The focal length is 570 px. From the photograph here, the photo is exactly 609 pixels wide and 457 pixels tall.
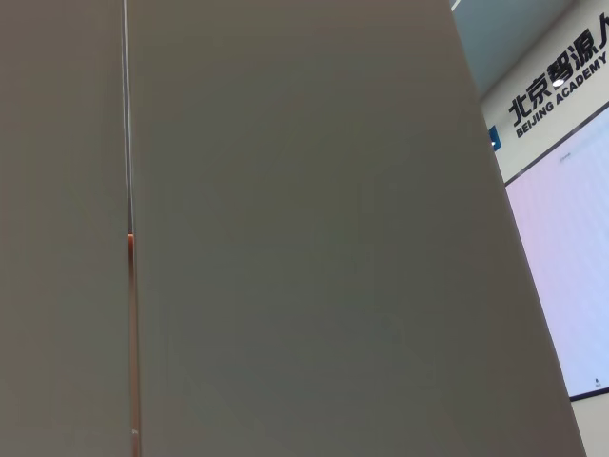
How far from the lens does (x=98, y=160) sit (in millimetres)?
475

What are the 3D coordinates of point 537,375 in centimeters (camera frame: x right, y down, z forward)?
(21.3, 13.8, 54.9)

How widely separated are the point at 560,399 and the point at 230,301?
12.89 inches

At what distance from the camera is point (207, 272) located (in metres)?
0.47

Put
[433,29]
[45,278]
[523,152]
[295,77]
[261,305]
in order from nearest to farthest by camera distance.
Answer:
[45,278], [261,305], [295,77], [433,29], [523,152]

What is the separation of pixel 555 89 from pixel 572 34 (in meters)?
0.55

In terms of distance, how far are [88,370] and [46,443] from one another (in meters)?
0.05

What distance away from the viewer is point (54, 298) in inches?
16.62

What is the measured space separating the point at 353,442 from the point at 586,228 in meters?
5.58

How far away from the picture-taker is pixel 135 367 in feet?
1.38

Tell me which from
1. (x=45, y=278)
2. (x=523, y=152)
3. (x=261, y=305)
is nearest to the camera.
(x=45, y=278)

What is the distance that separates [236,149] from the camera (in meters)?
0.53

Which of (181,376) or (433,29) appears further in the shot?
(433,29)

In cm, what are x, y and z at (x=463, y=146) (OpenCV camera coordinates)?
(16.7, -9.1, 63.0)

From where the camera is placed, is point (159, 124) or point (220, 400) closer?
point (220, 400)

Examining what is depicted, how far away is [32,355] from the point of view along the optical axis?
15.86 inches

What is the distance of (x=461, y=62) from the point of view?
2.239 ft

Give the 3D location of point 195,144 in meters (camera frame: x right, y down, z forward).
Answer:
(-0.103, -0.076, 0.513)

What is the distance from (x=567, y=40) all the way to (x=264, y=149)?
6292 millimetres

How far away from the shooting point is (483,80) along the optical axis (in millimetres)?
6597

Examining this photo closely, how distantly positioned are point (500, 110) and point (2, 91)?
22.095ft

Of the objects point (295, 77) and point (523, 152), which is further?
point (523, 152)

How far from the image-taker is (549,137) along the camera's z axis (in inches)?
235.59
